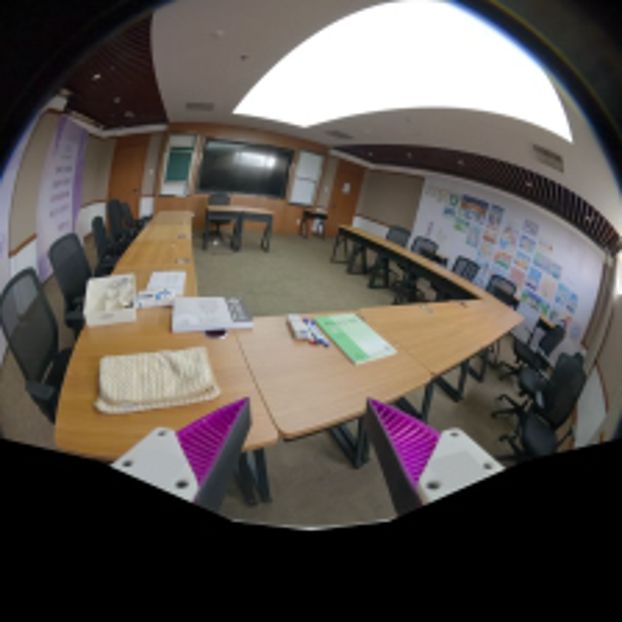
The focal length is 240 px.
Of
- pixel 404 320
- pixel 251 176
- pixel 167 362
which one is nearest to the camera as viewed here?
pixel 167 362

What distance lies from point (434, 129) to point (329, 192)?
4186 millimetres

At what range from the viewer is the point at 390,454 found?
0.092m

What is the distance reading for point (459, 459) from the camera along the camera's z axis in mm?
69

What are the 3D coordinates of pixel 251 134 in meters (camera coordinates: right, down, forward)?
(-1.422, -4.154, 4.505)

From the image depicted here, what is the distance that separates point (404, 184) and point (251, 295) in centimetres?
548.7

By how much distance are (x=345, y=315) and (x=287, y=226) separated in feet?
19.134

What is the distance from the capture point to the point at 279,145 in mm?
4984

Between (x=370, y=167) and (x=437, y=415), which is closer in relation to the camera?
(x=437, y=415)

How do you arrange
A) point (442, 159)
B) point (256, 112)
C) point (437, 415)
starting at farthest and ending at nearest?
point (442, 159)
point (256, 112)
point (437, 415)

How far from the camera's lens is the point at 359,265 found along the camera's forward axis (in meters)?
4.909

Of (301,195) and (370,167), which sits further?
(370,167)

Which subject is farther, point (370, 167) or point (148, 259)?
point (370, 167)

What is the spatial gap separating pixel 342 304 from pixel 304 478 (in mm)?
2309

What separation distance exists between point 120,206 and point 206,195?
127.34 inches

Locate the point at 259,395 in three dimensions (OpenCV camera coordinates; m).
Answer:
(-0.127, 0.210, 0.563)

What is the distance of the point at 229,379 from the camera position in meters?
0.585

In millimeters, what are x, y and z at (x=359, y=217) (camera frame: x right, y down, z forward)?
(1531, -2927, 7244)

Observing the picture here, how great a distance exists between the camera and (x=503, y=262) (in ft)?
12.124

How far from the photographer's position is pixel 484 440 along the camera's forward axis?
1.406 metres

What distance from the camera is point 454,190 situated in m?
4.477

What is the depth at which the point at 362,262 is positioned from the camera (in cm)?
443.0

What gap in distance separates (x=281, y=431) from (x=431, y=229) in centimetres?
603.1
